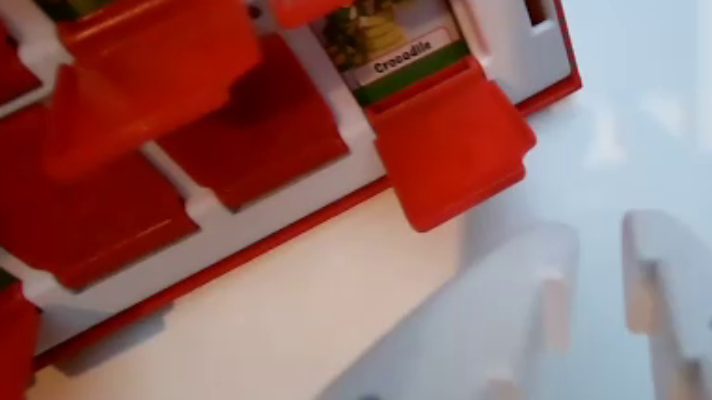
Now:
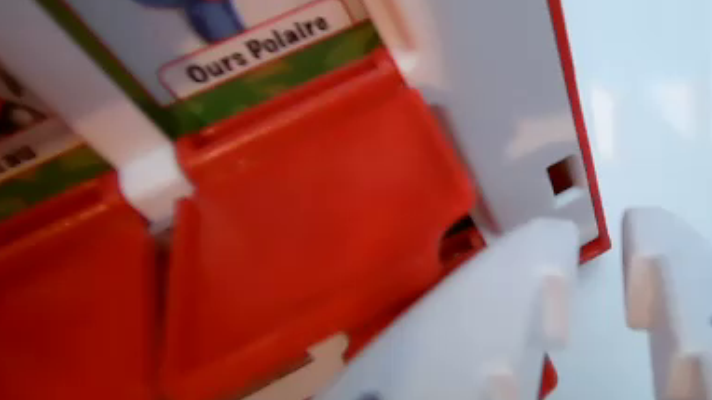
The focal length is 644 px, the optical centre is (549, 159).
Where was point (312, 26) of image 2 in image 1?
out of view
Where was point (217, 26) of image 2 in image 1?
out of view
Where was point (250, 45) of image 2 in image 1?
out of view
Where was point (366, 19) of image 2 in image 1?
out of view
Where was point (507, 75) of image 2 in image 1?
out of view
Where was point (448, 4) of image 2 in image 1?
out of view
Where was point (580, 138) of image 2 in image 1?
out of view
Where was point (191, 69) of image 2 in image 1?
out of view
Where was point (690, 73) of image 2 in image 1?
out of view
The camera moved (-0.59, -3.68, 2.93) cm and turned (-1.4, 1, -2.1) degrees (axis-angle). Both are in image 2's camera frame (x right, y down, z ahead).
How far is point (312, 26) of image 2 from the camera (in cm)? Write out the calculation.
In image 1: out of view, so can't triangulate
Estimated depth ≈ 7.3 cm
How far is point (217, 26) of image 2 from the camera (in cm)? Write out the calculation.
In image 1: out of view, so can't triangulate
Estimated depth ≈ 6.9 cm
